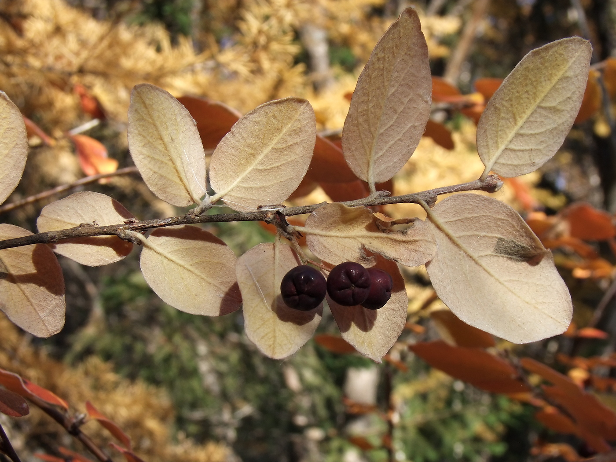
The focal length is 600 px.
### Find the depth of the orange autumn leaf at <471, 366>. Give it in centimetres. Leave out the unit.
14.8

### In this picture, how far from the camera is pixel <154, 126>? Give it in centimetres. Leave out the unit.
9.8

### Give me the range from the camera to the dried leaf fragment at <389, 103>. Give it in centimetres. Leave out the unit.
9.5

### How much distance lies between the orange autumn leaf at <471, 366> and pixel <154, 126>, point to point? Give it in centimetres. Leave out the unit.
9.7

